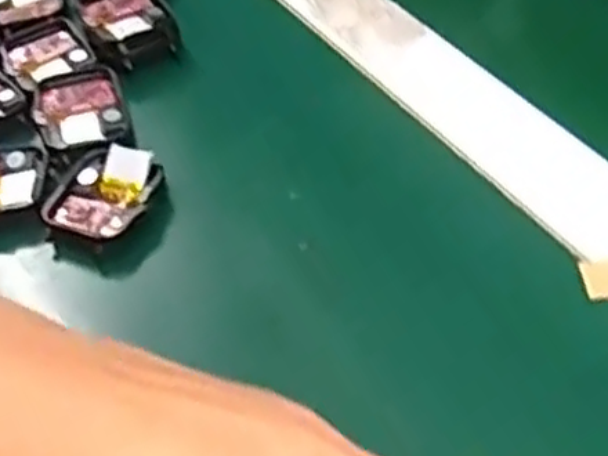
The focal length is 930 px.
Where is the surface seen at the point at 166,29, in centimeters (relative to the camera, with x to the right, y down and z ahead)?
(-6.1, -8.7, 40.5)

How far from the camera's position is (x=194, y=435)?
0.681 feet

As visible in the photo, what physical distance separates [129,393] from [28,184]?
0.555 ft

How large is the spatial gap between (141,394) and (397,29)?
255mm

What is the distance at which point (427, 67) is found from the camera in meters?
0.403

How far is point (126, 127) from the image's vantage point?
0.382m

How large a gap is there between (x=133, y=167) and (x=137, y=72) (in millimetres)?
72

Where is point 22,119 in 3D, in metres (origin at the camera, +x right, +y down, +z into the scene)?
(-0.119, -0.046, 0.381)

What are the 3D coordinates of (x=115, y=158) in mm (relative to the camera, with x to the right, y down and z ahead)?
(-74, -27, 356)

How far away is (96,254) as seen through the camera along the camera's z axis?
0.334 m

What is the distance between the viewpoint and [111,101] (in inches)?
15.25

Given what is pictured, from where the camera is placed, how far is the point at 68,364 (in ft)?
0.728

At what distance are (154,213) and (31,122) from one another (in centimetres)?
7.5

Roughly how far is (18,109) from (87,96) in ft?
0.098

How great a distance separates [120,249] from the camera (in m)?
0.340

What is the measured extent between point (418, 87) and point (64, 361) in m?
0.225

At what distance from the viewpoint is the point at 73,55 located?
0.411 metres

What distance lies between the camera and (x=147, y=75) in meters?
0.409
